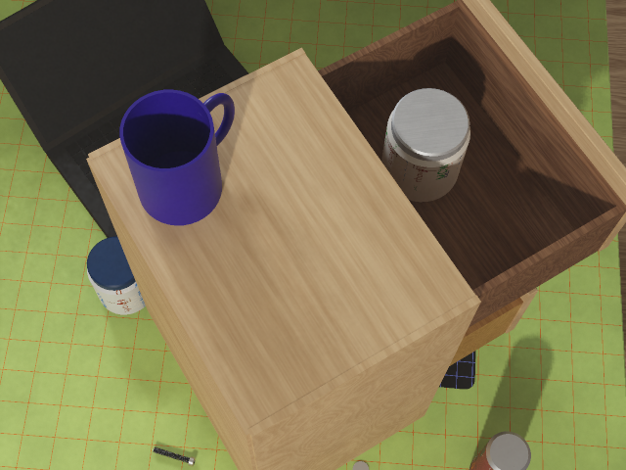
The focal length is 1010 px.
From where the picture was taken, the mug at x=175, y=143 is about 3.2 feet away.
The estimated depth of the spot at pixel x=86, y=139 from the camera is 4.8 feet.
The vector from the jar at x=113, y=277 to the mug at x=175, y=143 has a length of 1.2 feet.
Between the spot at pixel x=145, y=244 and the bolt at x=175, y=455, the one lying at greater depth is the bolt at x=175, y=455.
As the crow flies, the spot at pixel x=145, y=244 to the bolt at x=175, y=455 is 1.5 feet.
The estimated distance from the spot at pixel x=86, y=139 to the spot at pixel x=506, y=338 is 2.2 feet.
